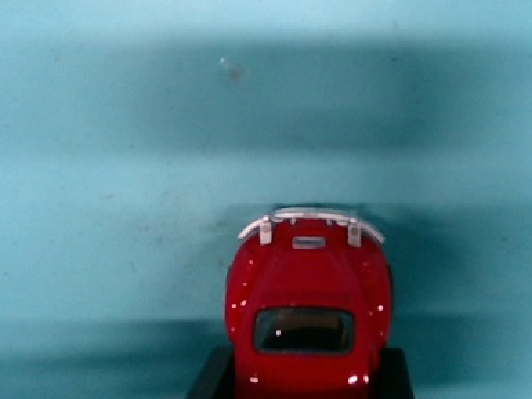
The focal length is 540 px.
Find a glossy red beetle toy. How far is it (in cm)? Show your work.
Location: (310, 279)
Edge pixels: (235, 361), (377, 361)
Span in pixels = 377 - 235 = 142 px
Physical span ~ 3.6 cm
Depth = focal length * physical span / span in pixels = 540 * 3.6 / 142 = 13.7 cm
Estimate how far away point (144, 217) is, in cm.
15.6
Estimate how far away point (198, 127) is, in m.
0.148
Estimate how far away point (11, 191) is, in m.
0.149
